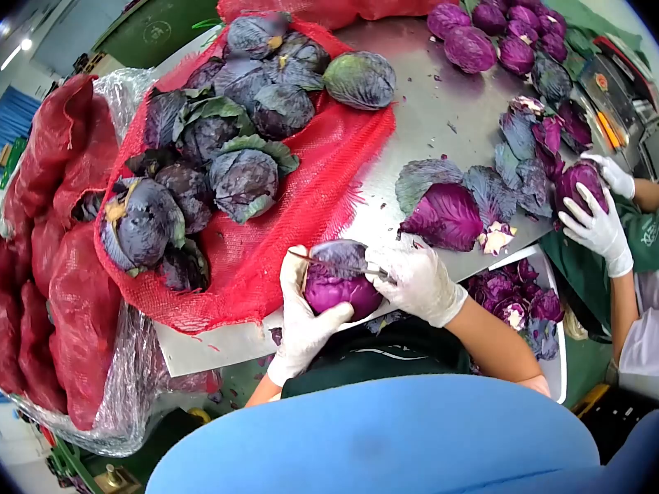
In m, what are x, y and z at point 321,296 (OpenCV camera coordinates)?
(-0.010, 0.064, 0.324)

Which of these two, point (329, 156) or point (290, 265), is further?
point (329, 156)

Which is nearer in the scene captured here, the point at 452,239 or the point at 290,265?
the point at 290,265

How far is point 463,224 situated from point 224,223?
0.469 meters

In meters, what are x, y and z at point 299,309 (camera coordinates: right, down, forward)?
(-0.040, 0.085, 0.332)

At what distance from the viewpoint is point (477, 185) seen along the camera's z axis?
380 millimetres

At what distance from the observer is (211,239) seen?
51.0 centimetres

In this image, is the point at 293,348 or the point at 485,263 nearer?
the point at 293,348

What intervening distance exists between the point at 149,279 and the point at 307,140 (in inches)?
16.24

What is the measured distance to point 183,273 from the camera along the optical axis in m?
0.422

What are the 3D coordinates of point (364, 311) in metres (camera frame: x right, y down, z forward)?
(0.047, 0.087, 0.335)

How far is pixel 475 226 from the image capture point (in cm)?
37.2

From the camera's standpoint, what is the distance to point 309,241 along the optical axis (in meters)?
0.434

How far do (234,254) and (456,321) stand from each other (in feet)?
1.392

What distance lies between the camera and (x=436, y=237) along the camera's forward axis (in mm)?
418

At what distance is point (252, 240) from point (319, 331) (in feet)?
0.858

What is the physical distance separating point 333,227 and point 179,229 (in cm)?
27.2

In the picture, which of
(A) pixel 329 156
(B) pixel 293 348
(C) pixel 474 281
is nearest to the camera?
(B) pixel 293 348

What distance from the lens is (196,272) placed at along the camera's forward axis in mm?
469

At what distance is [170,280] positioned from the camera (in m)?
0.393

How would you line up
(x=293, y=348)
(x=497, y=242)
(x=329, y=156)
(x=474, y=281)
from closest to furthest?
(x=293, y=348), (x=497, y=242), (x=329, y=156), (x=474, y=281)

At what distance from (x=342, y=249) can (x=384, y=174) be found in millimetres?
209

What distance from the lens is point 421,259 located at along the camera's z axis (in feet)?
0.881
